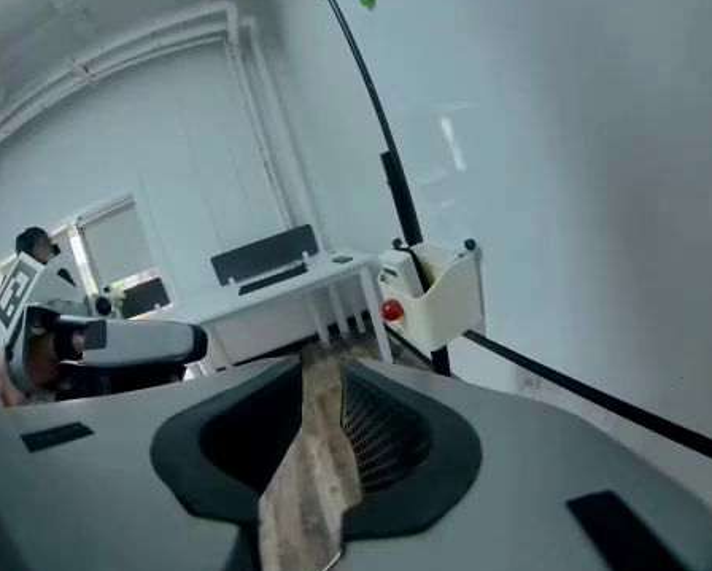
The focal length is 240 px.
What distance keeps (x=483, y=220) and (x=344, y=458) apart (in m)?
1.253

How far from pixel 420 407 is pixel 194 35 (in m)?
2.463

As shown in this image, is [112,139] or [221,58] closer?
[112,139]

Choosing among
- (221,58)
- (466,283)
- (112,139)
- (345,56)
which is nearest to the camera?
(466,283)

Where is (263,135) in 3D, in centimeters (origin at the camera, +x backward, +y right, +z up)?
(-153.9, -71.2, 115.4)

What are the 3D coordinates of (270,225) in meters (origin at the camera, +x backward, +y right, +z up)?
(-1.753, -0.664, 0.463)

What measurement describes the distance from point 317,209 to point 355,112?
0.918 metres

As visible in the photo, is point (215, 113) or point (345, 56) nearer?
point (345, 56)

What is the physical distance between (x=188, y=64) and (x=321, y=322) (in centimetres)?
253.1

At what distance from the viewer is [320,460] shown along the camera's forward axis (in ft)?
3.610

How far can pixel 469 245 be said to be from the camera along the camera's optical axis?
0.290m

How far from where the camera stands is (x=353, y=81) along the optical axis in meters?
0.878

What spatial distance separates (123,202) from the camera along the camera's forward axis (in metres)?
1.303

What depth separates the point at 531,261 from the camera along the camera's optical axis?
9.02 inches

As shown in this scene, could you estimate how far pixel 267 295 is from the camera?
4.182 feet

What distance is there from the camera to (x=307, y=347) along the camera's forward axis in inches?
81.51

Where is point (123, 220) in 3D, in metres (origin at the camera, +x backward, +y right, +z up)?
(-1.348, -1.859, 0.445)

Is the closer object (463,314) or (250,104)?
(463,314)

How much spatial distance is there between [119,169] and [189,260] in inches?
38.37

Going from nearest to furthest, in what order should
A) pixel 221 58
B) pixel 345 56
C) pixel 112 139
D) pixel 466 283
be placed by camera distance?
pixel 466 283 < pixel 345 56 < pixel 112 139 < pixel 221 58

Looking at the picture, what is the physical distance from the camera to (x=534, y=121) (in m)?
0.154

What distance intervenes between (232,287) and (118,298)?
0.898 meters

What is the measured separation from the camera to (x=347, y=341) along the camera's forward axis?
6.641 ft
